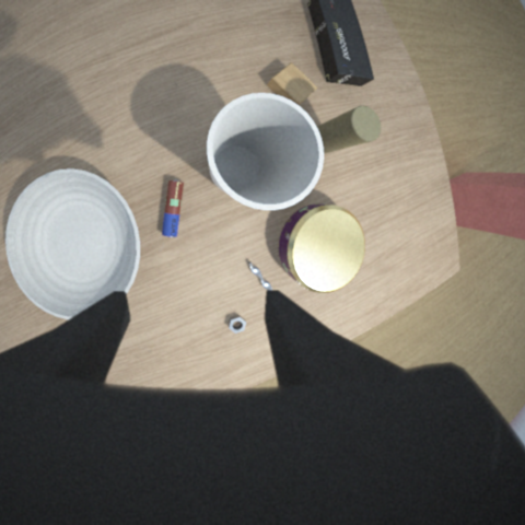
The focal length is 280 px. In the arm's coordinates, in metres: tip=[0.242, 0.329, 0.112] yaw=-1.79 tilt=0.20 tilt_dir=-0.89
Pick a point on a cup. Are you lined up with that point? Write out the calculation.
Cup: at (265, 151)
Spot straight below the gripper: (189, 239)
Offset right in the picture ≈ 0.065 m
Offset up in the picture ≈ 0.078 m
Picture right, in the arm's axes = (cos(yaw), sin(yaw)) = (cos(-1.79), sin(-1.79)) = (-0.217, -0.976)
Picture up, in the arm's axes = (-sin(yaw), cos(yaw)) = (0.976, -0.217)
Move = offset right × picture right + offset up × picture up = 0.065 × (-0.217, -0.976) + 0.078 × (0.976, -0.217) = (0.062, -0.080) m
Target = tip + move = (0.242, 0.329) + (0.062, -0.080) = (0.304, 0.249) m
Distance to move = √(0.062² + (-0.080)²) = 0.101 m
Lined up (within 0.02 m)? 0.101 ≥ 0.02, so no
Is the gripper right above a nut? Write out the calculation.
Nut: at (236, 328)
Spot straight below the gripper: (189, 239)
Offset right in the picture ≈ 0.043 m
Offset up in the picture ≈ -0.093 m
Picture right, in the arm's axes = (cos(yaw), sin(yaw)) = (cos(-1.79), sin(-1.79)) = (-0.217, -0.976)
Picture up, in the arm's axes = (-sin(yaw), cos(yaw)) = (0.976, -0.217)
Move = offset right × picture right + offset up × picture up = 0.043 × (-0.217, -0.976) + (-0.093) × (0.976, -0.217) = (-0.100, -0.022) m
Target = tip + move = (0.242, 0.329) + (-0.100, -0.022) = (0.142, 0.307) m
Distance to move = √((-0.100)² + (-0.022)²) = 0.102 m
Lined up (within 0.02 m)? 0.102 ≥ 0.02, so no
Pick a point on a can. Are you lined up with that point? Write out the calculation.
Can: at (322, 247)
Spot straight below the gripper: (189, 239)
Offset right in the picture ≈ 0.118 m
Offset up in the picture ≈ -0.005 m
Picture right, in the arm's axes = (cos(yaw), sin(yaw)) = (cos(-1.79), sin(-1.79)) = (-0.217, -0.976)
Picture up, in the arm's axes = (-sin(yaw), cos(yaw)) = (0.976, -0.217)
Move = offset right × picture right + offset up × picture up = 0.118 × (-0.217, -0.976) + (-0.005) × (0.976, -0.217) = (-0.030, -0.114) m
Target = tip + move = (0.242, 0.329) + (-0.030, -0.114) = (0.212, 0.215) m
Distance to move = √((-0.030)² + (-0.114)²) = 0.118 m
Lined up (within 0.02 m)? 0.118 ≥ 0.02, so no
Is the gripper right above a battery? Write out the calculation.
Battery: at (172, 208)
Spot straight below the gripper: (189, 239)
Offset right in the picture ≈ -0.015 m
Offset up in the picture ≈ 0.030 m
Picture right, in the arm's axes = (cos(yaw), sin(yaw)) = (cos(-1.79), sin(-1.79)) = (-0.217, -0.976)
Picture up, in the arm's axes = (-sin(yaw), cos(yaw)) = (0.976, -0.217)
Move = offset right × picture right + offset up × picture up = -0.015 × (-0.217, -0.976) + 0.030 × (0.976, -0.217) = (0.033, 0.008) m
Target = tip + move = (0.242, 0.329) + (0.033, 0.008) = (0.275, 0.337) m
Distance to move = √(0.033² + 0.008²) = 0.034 m
Lined up (within 0.02 m)? 0.034 ≥ 0.02, so no
